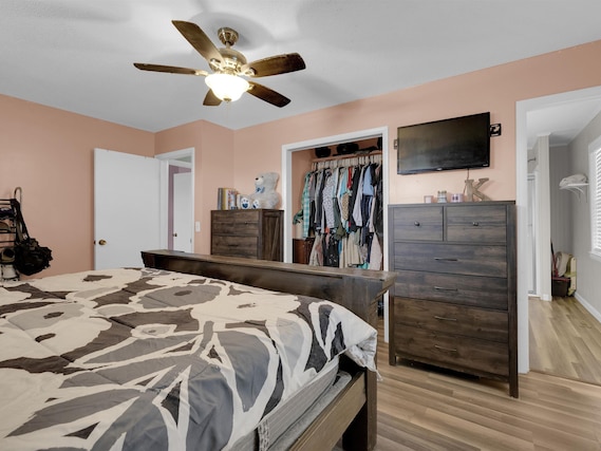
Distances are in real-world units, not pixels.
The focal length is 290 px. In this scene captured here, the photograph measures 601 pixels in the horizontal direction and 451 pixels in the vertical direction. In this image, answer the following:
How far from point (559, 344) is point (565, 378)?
67 centimetres

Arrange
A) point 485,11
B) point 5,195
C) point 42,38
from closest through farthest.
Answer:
point 485,11 < point 42,38 < point 5,195

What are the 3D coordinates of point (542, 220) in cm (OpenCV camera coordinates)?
(343, -7, 402)

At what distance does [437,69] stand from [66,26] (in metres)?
2.61

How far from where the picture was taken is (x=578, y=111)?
124 inches

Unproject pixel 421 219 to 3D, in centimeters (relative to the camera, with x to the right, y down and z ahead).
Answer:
(92, -5, 219)

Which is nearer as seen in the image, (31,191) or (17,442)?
(17,442)

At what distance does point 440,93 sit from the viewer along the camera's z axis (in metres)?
2.48

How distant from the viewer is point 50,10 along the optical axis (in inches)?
70.0

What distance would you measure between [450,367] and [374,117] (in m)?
2.23

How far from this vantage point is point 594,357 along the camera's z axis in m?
2.31

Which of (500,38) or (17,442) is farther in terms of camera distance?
(500,38)

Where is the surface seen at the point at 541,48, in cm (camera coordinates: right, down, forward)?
(171, -126, 202)

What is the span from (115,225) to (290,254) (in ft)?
6.88

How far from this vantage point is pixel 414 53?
6.94 ft

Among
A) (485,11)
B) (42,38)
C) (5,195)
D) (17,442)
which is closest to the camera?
(17,442)

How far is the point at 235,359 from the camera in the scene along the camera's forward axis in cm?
78

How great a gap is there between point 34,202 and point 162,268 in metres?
1.90

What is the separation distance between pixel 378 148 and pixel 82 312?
320cm

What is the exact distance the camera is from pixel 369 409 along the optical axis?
1400 millimetres

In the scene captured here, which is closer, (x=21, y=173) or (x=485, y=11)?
(x=485, y=11)

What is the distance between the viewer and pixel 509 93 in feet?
7.25

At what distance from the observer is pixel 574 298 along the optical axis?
13.1 ft
